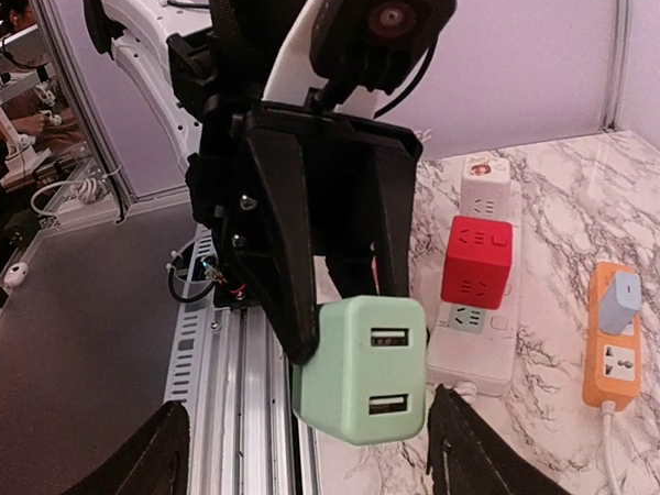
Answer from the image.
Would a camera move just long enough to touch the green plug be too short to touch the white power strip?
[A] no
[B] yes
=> B
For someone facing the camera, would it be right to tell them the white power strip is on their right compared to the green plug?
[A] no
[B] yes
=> A
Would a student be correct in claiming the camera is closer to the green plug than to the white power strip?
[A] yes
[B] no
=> A
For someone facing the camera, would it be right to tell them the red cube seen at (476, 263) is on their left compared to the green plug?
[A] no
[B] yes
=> B
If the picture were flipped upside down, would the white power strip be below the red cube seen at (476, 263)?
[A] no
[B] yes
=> A
